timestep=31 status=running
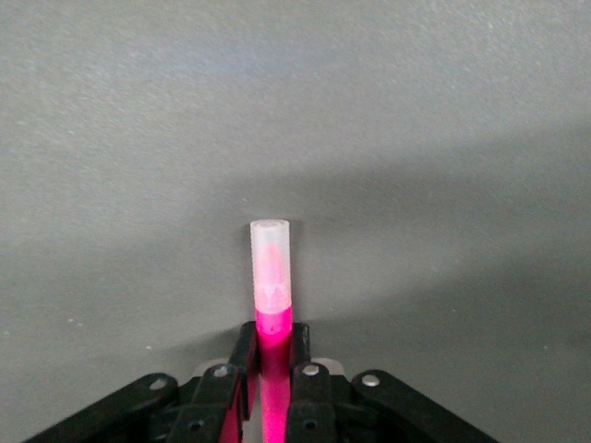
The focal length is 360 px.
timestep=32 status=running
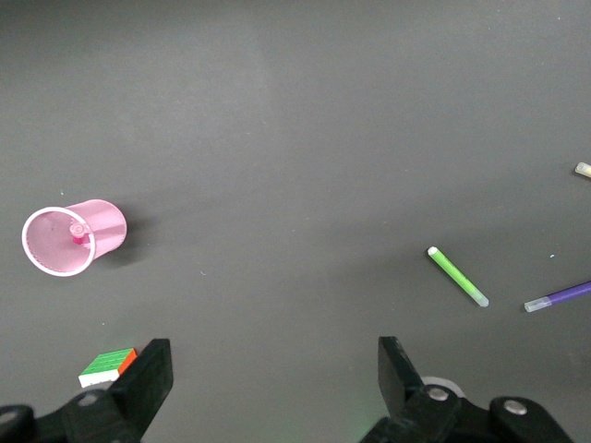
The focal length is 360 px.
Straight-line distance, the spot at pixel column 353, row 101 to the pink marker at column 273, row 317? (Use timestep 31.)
A straight line from the spot at pixel column 353, row 101 to the pink marker at column 273, row 317 would be 0.089 m long.
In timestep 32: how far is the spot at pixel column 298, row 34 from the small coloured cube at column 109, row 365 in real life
Measured point to point, the small coloured cube at column 109, row 365 and the spot at pixel column 298, row 34 are 0.554 m apart.
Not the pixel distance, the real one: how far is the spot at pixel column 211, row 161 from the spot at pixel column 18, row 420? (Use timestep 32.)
The distance from the spot at pixel column 211, row 161 to the spot at pixel column 18, row 420 is 0.451 m.
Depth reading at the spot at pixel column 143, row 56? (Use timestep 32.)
Along the camera's viewing axis, the spot at pixel column 143, row 56 is 0.488 m out.
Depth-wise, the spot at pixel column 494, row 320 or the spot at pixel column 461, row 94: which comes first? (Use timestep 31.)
Of the spot at pixel column 494, row 320 and the spot at pixel column 461, row 94, the lower depth value goes to the spot at pixel column 461, row 94.
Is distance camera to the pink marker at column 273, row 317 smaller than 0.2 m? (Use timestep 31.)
yes
